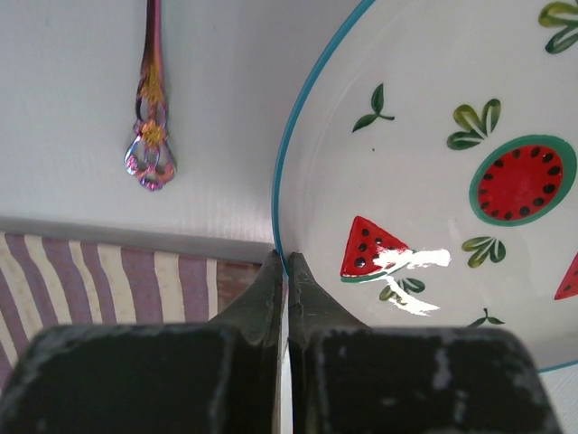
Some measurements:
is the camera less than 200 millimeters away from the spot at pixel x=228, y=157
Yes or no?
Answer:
yes
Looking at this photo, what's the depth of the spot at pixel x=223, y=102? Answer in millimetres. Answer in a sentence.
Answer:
I'd estimate 133 millimeters.
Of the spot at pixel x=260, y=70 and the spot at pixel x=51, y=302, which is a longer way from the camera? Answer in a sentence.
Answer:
It would be the spot at pixel x=51, y=302.
